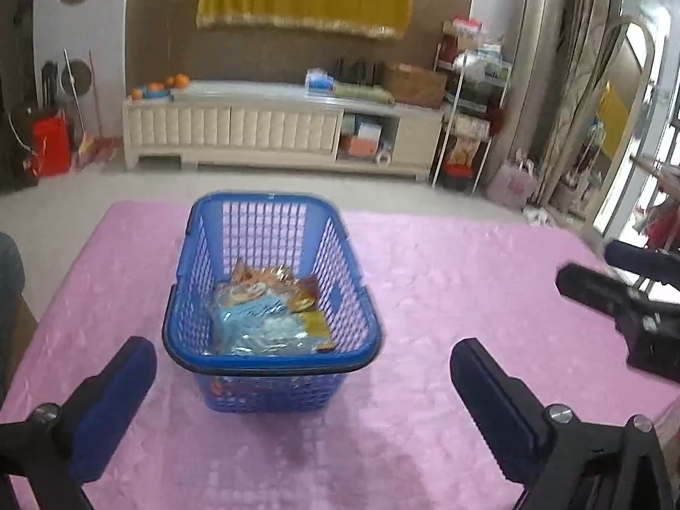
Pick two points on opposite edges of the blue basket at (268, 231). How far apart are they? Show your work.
Actual span ≈ 17.9 cm
Opposite edges: (168, 302), (371, 302)
Span in pixels = 371 - 168 = 203 px
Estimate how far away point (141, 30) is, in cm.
159.5
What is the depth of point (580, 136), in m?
1.683
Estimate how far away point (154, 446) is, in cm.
27.4
